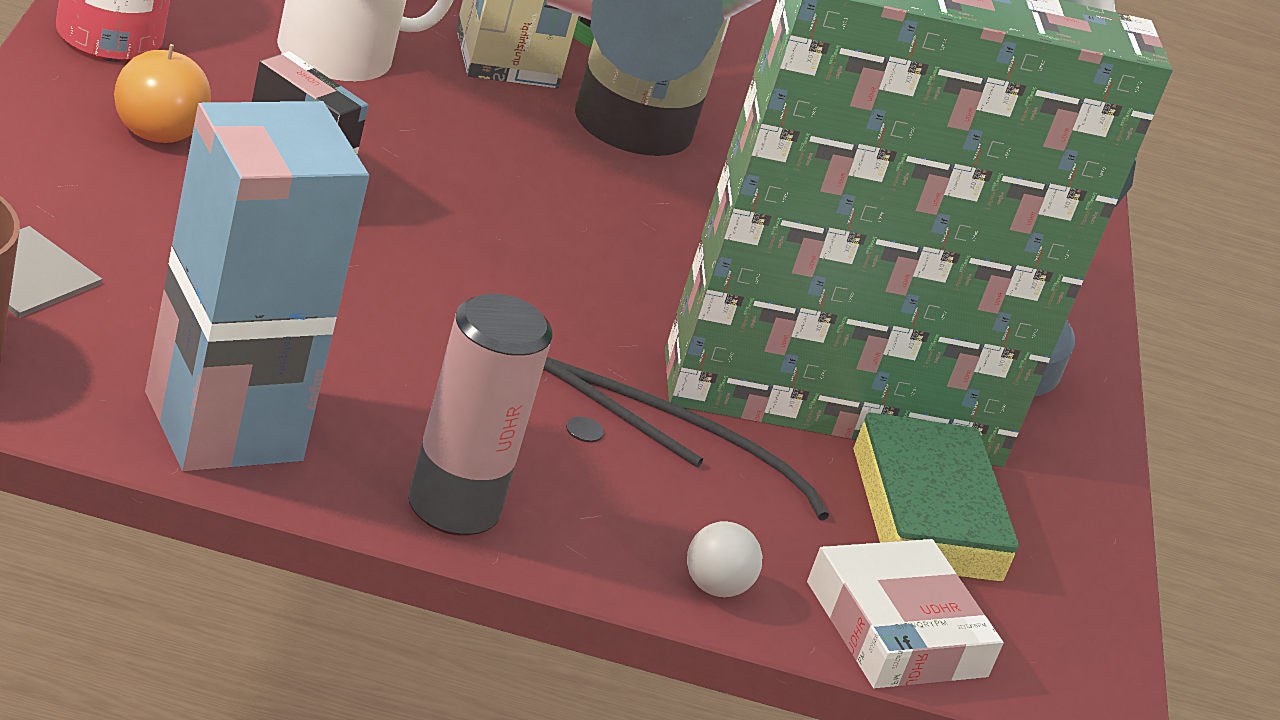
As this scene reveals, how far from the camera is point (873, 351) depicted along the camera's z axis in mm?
1577

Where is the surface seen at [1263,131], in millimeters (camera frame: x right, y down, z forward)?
(955, -350, 3969)

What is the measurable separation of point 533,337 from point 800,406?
27.5 cm

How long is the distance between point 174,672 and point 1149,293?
1582 millimetres

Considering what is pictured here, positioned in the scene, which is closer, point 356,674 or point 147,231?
point 147,231

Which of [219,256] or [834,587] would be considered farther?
[834,587]

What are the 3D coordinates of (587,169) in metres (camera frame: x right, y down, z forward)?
(-0.036, -0.132, 1.801)

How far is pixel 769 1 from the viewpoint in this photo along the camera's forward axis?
2.091 metres

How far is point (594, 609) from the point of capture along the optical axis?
55.90 inches

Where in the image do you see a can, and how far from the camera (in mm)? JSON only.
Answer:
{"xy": [479, 413], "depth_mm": 1388}

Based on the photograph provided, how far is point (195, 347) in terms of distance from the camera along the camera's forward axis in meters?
1.393

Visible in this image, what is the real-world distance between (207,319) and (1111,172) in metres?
0.529

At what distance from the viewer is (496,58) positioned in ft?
6.098

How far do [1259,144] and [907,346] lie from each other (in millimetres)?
2498

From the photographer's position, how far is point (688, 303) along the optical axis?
62.79 inches

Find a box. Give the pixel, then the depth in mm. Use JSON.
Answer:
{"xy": [904, 613], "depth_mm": 1441}

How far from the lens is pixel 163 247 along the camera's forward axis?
62.76 inches

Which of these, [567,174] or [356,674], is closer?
[567,174]

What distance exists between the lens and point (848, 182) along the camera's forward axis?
150.7cm
